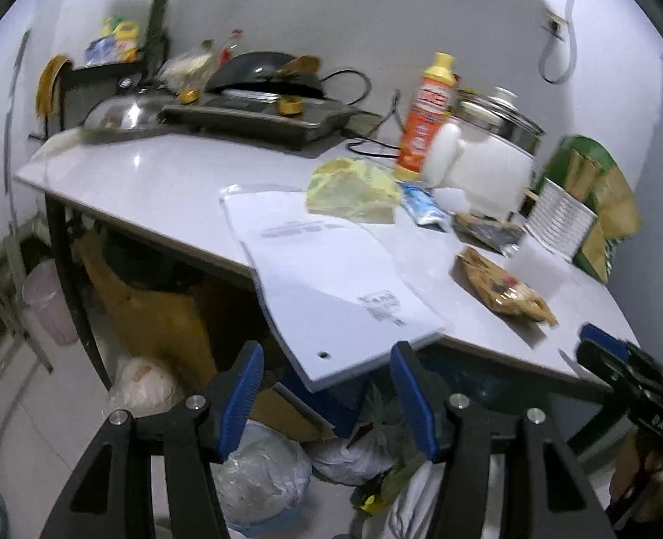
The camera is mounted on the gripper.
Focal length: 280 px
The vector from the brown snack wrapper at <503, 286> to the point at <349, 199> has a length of 169 millimeters.
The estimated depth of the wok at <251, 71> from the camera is 452 millimeters.
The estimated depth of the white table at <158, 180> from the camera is 273 millimeters.
